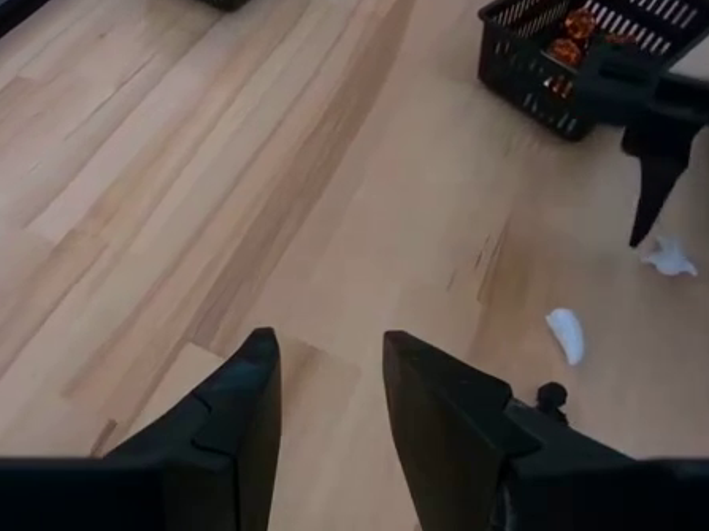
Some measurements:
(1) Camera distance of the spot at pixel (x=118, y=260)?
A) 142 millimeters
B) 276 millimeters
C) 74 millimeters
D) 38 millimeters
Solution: B) 276 millimeters
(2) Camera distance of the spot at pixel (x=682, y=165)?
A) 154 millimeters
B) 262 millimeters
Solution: B) 262 millimeters
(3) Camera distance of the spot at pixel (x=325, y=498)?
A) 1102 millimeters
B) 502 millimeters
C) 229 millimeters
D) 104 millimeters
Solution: C) 229 millimeters
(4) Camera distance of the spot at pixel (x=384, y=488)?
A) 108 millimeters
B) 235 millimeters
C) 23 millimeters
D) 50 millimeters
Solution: B) 235 millimeters
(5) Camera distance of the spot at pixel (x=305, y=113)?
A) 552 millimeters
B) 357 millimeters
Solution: B) 357 millimeters
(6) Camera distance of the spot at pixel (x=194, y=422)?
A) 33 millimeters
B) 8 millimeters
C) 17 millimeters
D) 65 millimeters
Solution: D) 65 millimeters
